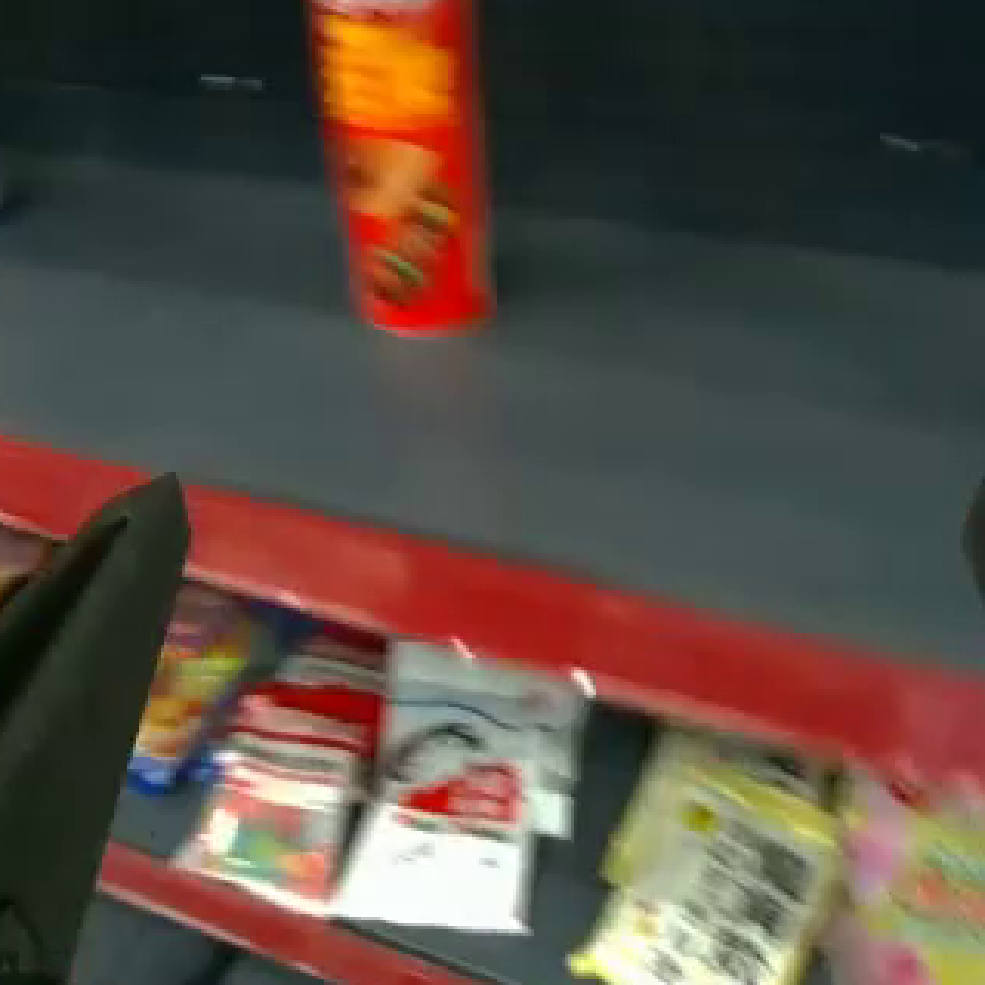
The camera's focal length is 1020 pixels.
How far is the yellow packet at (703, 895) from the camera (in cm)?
65.9
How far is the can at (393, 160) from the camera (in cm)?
46.9
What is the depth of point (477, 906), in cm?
71.4
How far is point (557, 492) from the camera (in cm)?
41.5
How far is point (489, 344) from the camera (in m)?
0.509
